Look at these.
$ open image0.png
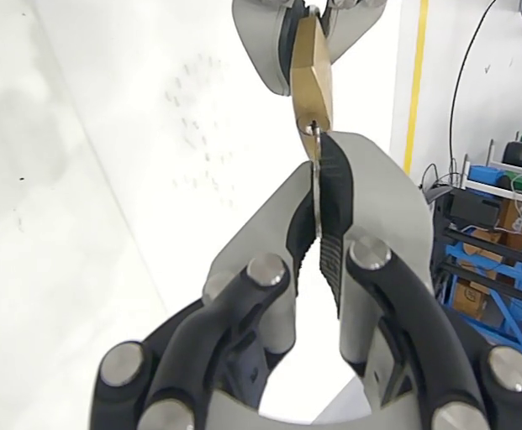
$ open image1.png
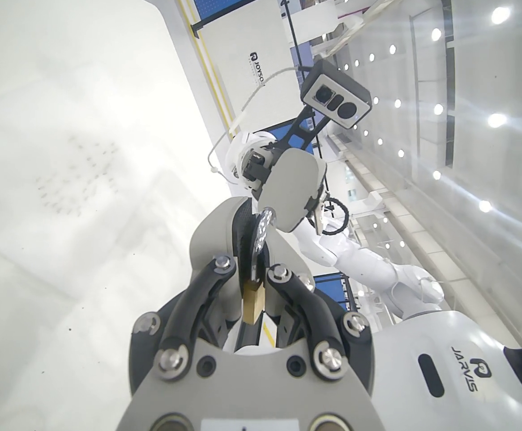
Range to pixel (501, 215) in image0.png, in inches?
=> Depth: 113.5 inches.
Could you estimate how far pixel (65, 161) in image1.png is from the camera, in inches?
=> About 9.8 inches.
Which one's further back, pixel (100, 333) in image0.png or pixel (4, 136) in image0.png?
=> Looks like pixel (100, 333) in image0.png.
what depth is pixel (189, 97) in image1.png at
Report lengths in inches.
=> Maybe 24.6 inches.
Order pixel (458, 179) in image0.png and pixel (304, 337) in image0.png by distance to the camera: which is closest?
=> It's pixel (304, 337) in image0.png.
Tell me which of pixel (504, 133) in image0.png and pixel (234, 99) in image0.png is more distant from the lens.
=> I'd go with pixel (504, 133) in image0.png.
